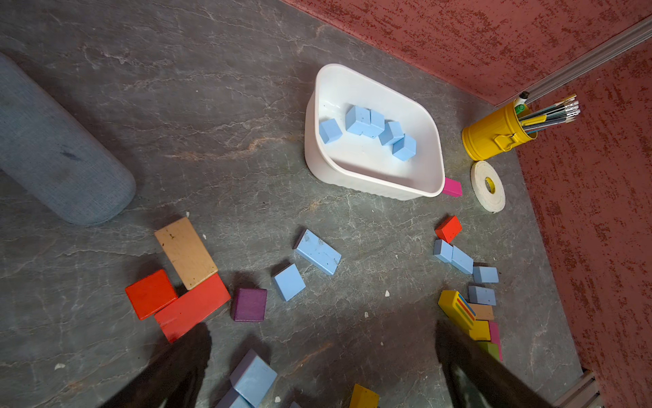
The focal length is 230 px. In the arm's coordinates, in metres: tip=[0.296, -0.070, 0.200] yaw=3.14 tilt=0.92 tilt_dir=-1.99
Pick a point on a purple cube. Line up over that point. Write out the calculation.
Purple cube: at (248, 310)
Spot straight below the gripper: (249, 307)
Gap right in the image ~ -0.001 m
Gap up in the image ~ -0.003 m
Image right, in the arm's axes = (cos(yaw), sin(yaw)) = (cos(3.14), sin(3.14)) = (-1.000, 0.002)
Image up, in the arm's axes = (-sin(yaw), cos(yaw)) = (-0.002, -1.000)
Move = gap right * image right + gap up * image up = -0.001 * (-1.000, 0.002) + (-0.003) * (-0.002, -1.000) = (0.001, 0.003) m
Goal = tip + move = (0.296, -0.070) + (0.001, 0.003) = (0.297, -0.067) m
Distance to move = sqrt(0.001**2 + 0.003**2) = 0.003 m
Already lined up (within 0.02 m)? 0.003 < 0.02, so yes
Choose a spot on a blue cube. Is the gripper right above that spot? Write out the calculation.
Blue cube: at (288, 279)
Spot straight below the gripper: (249, 307)
Gap right in the image ~ 0.045 m
Gap up in the image ~ 0.026 m
Image right, in the arm's axes = (cos(yaw), sin(yaw)) = (cos(3.14), sin(3.14)) = (-1.000, 0.002)
Image up, in the arm's axes = (-sin(yaw), cos(yaw)) = (-0.002, -1.000)
Move = gap right * image right + gap up * image up = 0.045 * (-1.000, 0.002) + 0.026 * (-0.002, -1.000) = (-0.045, -0.026) m
Goal = tip + move = (0.296, -0.070) + (-0.045, -0.026) = (0.251, -0.096) m
Distance to move = sqrt((-0.045)**2 + (-0.026)**2) = 0.052 m
Lined up (within 0.02 m)? 0.052 >= 0.02, so no
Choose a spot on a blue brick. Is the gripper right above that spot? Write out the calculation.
Blue brick: at (311, 247)
Spot straight below the gripper: (249, 307)
Gap right in the image ~ 0.073 m
Gap up in the image ~ 0.063 m
Image right, in the arm's axes = (cos(yaw), sin(yaw)) = (cos(3.14), sin(3.14)) = (-1.000, 0.002)
Image up, in the arm's axes = (-sin(yaw), cos(yaw)) = (-0.002, -1.000)
Move = gap right * image right + gap up * image up = 0.073 * (-1.000, 0.002) + 0.063 * (-0.002, -1.000) = (-0.073, -0.063) m
Goal = tip + move = (0.296, -0.070) + (-0.073, -0.063) = (0.223, -0.133) m
Distance to move = sqrt((-0.073)**2 + (-0.063)**2) = 0.096 m
Lined up (within 0.02 m)? 0.096 >= 0.02, so no
